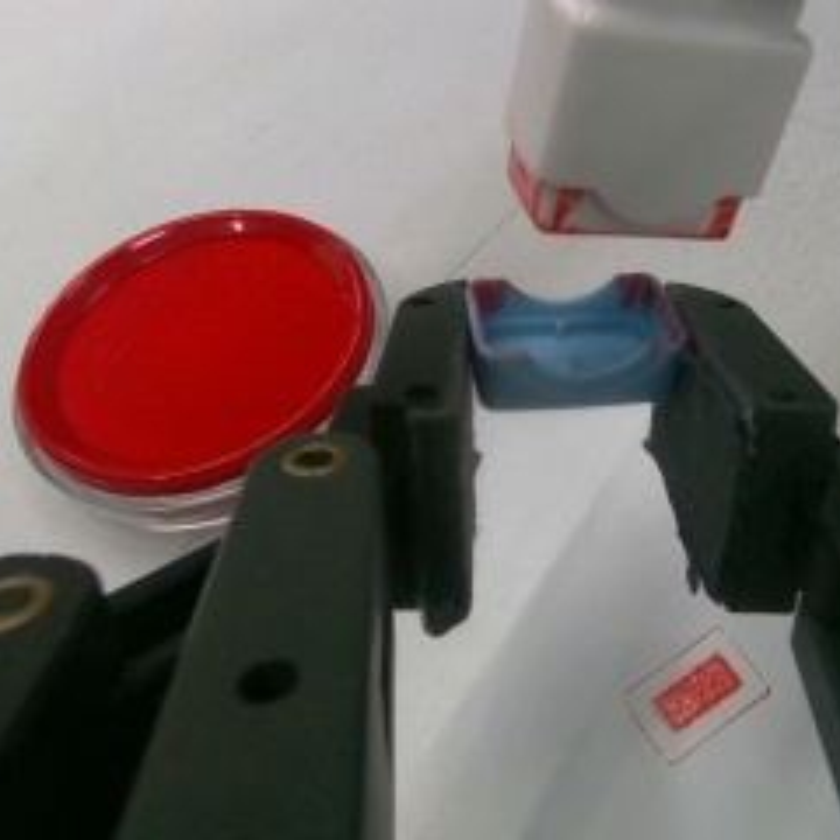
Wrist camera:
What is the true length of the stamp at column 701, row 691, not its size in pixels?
About 0.9 inches, I think.

